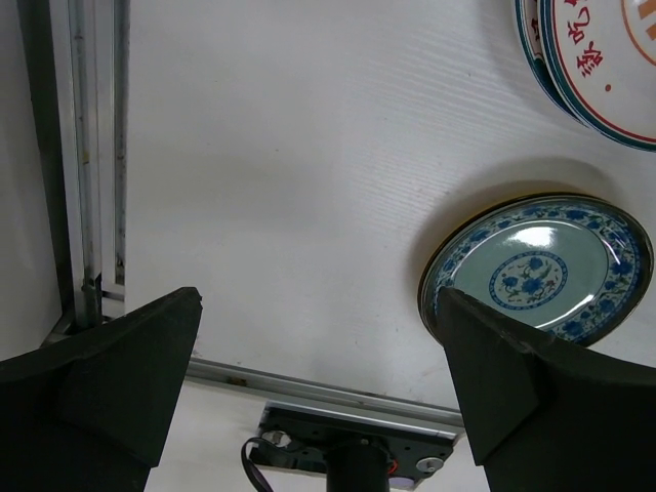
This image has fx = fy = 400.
Depth reading at the surface at column 346, row 302? Reply in plain English. Answer: The camera is 0.308m from the surface at column 346, row 302.
Where along the depth axis is the surface at column 440, row 410, counting from the camera? Reply in plain English. Answer: The camera is 0.388m from the surface at column 440, row 410.
what is distance between the surface at column 136, row 306 and the surface at column 240, row 472
Reply in plain English. Answer: roughly 0.250m
Tell me the distance from the viewpoint to the surface at column 136, row 306. Reply in plain English. Answer: Somewhere near 0.314m.
Give me the depth of the surface at column 122, row 337. Reply in plain English. Answer: Close to 0.098m.
Checking: how far is the surface at column 240, row 472 from my camera right now? Reply in plain English. Answer: Estimated at 0.448m.
How much distance separates the camera from the surface at column 146, row 258? Reply in plain English. Answer: The camera is 0.287m from the surface at column 146, row 258.
